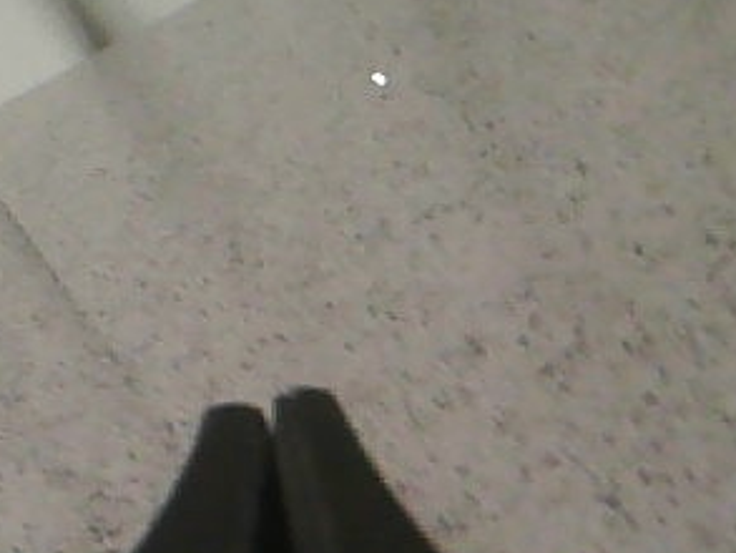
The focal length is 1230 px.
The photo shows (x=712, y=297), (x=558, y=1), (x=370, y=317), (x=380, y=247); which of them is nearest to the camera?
(x=712, y=297)

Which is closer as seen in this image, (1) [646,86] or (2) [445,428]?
(2) [445,428]

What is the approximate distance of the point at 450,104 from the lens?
383 mm

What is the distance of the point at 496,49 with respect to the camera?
39.7 centimetres

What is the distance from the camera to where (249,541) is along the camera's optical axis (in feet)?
0.291

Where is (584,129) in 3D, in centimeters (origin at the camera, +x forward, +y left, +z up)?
(33.4, -5.8, 4.0)

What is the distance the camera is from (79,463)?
1.081 feet

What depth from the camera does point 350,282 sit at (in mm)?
332

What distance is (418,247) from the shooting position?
32.8cm

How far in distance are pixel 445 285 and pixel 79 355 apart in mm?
129

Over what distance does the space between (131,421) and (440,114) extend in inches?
5.26

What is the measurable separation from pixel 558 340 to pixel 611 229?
0.036 metres

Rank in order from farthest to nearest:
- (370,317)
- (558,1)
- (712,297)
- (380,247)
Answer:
(558,1) → (380,247) → (370,317) → (712,297)

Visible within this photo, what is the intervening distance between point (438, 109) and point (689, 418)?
0.563 feet

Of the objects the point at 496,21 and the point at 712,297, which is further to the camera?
the point at 496,21

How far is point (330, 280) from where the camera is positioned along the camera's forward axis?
0.338 metres

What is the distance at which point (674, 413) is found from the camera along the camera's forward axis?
24.0 centimetres

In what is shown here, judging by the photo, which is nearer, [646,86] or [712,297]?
[712,297]

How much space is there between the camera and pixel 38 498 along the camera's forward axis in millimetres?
326

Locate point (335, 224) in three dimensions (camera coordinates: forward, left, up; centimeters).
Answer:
(36.0, 1.0, 1.5)

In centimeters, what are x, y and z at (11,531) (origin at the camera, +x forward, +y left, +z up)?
(32.0, 9.2, -6.5)

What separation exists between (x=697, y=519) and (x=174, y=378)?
161mm
